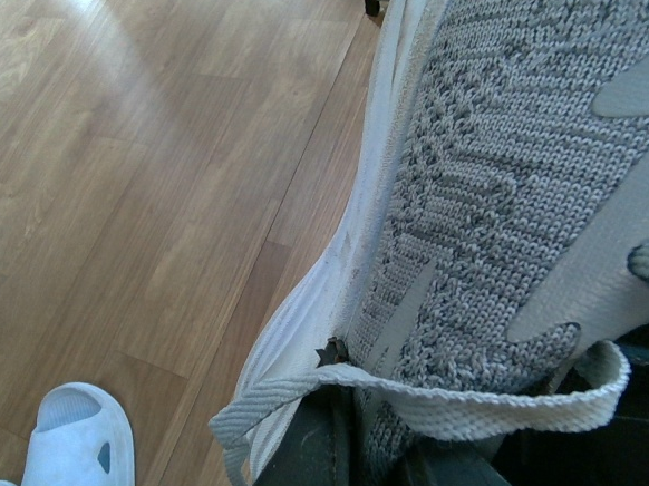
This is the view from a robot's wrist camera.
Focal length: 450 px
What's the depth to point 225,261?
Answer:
about 55.0 centimeters
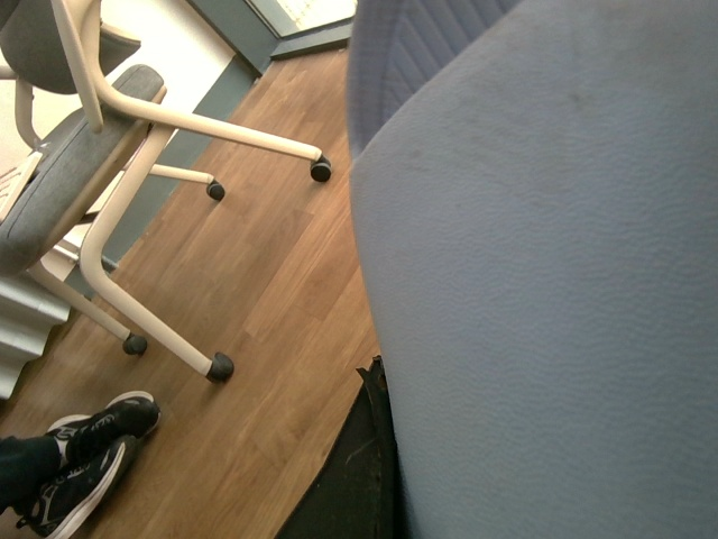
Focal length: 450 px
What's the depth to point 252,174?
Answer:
about 129.4 centimeters
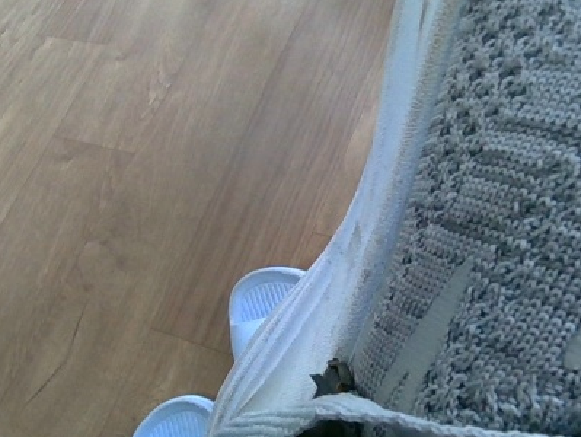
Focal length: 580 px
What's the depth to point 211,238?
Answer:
about 58.2 centimeters
